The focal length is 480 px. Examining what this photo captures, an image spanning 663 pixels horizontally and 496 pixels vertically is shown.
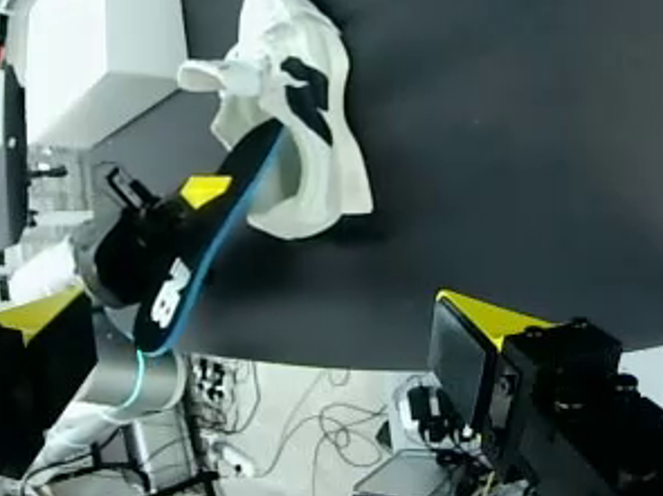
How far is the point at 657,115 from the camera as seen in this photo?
30.2 centimetres

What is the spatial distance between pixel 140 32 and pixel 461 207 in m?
0.485

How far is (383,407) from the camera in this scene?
4.689 feet

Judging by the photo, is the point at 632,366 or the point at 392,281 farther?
the point at 632,366

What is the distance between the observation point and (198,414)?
6.589 ft

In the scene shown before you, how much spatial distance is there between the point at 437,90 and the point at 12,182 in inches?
61.97

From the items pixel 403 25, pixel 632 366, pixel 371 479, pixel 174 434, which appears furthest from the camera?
pixel 174 434

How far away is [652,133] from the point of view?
0.307 metres

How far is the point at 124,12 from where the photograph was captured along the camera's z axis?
0.550 metres

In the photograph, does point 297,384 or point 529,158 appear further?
point 297,384

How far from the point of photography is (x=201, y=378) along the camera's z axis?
6.398 feet

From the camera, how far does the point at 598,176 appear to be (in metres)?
0.341

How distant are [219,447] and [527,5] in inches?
80.21

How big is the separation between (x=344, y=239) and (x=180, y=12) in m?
0.439

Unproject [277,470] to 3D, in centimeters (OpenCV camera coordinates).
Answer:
(-18.1, 91.1, 176.9)

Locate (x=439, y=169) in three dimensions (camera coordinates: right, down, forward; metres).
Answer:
(0.100, -0.069, 0.430)

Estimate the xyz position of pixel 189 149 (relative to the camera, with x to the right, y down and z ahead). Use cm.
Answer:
(-20.5, -14.0, 65.7)

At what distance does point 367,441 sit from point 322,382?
25.4 cm

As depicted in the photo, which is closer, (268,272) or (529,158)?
(529,158)

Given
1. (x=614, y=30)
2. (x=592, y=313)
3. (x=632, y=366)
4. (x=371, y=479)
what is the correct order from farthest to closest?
1. (x=371, y=479)
2. (x=632, y=366)
3. (x=592, y=313)
4. (x=614, y=30)

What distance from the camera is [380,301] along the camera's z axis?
490 millimetres

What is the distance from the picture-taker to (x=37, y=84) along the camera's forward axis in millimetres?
721

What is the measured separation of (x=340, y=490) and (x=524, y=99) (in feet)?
5.179
